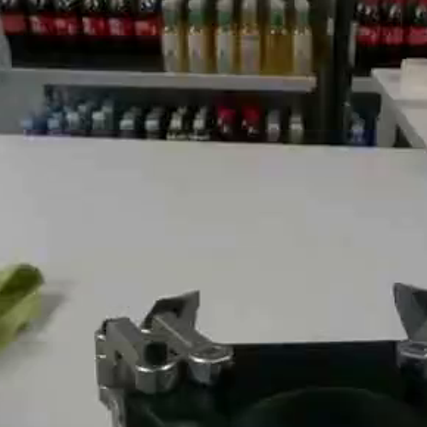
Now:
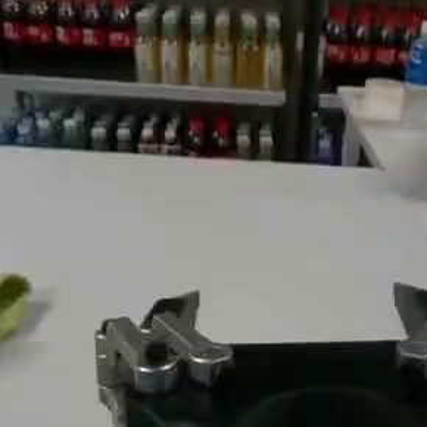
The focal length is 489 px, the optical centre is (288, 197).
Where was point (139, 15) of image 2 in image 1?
[164, 3]
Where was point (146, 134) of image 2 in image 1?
[174, 125]
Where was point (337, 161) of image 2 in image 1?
[372, 144]
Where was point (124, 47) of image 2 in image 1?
[151, 37]
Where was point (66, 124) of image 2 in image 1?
[95, 117]
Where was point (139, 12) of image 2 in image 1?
[164, 0]
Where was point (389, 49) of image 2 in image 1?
[423, 28]
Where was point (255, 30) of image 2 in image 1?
[283, 13]
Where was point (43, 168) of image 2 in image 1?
[72, 157]
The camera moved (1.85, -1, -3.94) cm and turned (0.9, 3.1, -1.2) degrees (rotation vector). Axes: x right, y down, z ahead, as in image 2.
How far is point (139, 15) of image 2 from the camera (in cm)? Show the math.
Match in image 1: (164, 3)
Lens distortion: small
Without the rotation = (164, 3) rotated by (-0.9, -3.1, 1.2) degrees = (140, 6)
Shift in y = 6 - 15 = -9 px, too small to triangulate
Estimated depth ~ 135.2 cm
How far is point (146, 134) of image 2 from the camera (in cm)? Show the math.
Match in image 1: (174, 125)
Lens distortion: small
Without the rotation = (174, 125) rotated by (-0.9, -3.1, 1.2) degrees = (147, 129)
Shift in y = 129 - 134 = -5 px, too small to triangulate
Estimated depth ~ 145.9 cm
